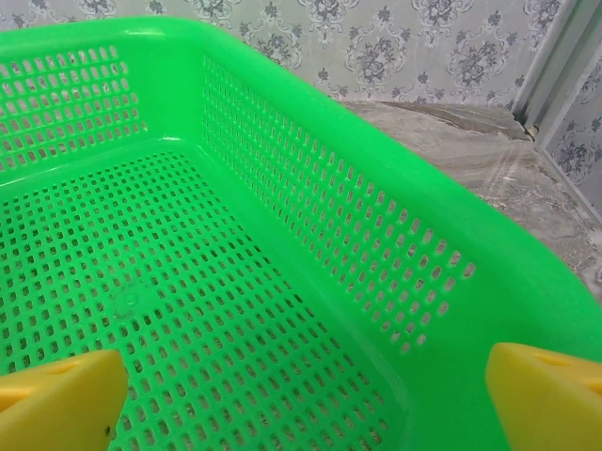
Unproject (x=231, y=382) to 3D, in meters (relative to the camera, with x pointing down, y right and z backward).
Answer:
(0.079, -0.035, -0.184)

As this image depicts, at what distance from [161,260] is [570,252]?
28.9 cm

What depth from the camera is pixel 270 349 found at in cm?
19.7

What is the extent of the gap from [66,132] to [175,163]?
8.4 centimetres

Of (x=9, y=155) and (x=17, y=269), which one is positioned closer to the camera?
(x=17, y=269)

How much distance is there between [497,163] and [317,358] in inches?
10.28

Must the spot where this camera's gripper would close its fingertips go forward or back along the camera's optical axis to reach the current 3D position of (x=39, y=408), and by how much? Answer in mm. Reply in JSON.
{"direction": "back", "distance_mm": 28}

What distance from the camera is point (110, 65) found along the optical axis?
279 millimetres

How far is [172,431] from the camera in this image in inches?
6.59

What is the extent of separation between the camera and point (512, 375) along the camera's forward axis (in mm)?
84

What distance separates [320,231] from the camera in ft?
0.72

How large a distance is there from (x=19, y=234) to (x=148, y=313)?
0.384ft

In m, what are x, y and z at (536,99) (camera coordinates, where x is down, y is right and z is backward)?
(-0.148, 0.272, -0.422)

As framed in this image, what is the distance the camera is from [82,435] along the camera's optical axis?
0.254ft

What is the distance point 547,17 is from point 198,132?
37.6 centimetres

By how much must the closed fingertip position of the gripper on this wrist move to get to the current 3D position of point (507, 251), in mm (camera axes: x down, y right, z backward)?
(-26, 76, -43)

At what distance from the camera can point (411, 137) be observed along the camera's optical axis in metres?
0.36

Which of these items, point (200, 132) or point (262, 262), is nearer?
point (262, 262)

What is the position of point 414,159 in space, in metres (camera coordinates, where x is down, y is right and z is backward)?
(-0.030, 0.051, -0.167)

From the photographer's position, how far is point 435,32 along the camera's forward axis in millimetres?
388

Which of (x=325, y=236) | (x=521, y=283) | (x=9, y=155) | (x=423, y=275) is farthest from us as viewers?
(x=9, y=155)

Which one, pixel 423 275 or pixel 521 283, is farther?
pixel 423 275

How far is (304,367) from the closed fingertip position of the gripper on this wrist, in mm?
105

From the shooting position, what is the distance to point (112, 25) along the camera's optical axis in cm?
27.3

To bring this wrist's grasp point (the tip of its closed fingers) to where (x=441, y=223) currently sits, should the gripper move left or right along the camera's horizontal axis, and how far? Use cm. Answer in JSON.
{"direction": "right", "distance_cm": 5.7}

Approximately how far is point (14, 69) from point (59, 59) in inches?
1.11

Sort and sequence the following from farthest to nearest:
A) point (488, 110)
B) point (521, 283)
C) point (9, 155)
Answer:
point (488, 110) > point (9, 155) > point (521, 283)
